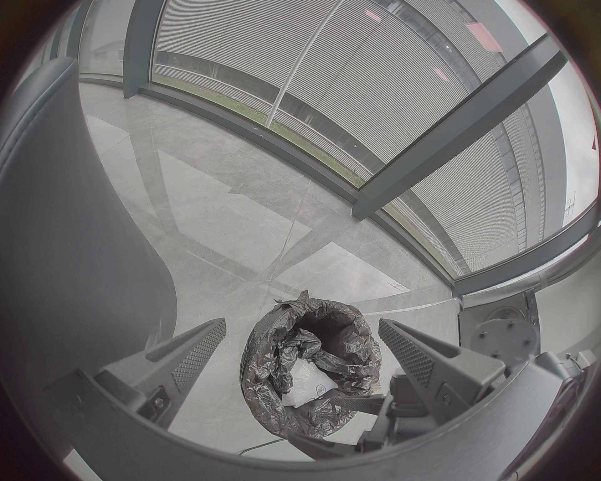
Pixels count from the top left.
Operator: Depth check: which is nearer the camera, the spot at (x=417, y=173) or the spot at (x=247, y=309)?
Robot: spot at (x=247, y=309)
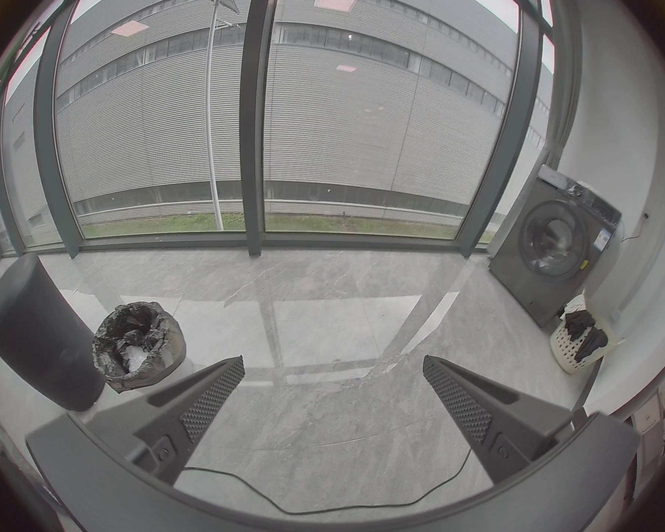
Operator: Depth check: which is nearer the camera, the spot at (x=238, y=408) or the spot at (x=201, y=283)?
Robot: spot at (x=238, y=408)
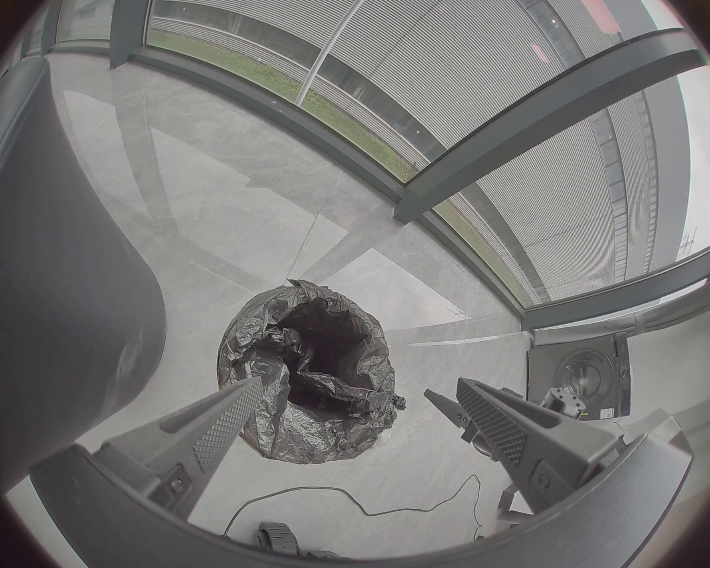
Operator: Depth check: which is nearer the camera, the spot at (x=227, y=409) or the spot at (x=266, y=316)?
Robot: spot at (x=227, y=409)
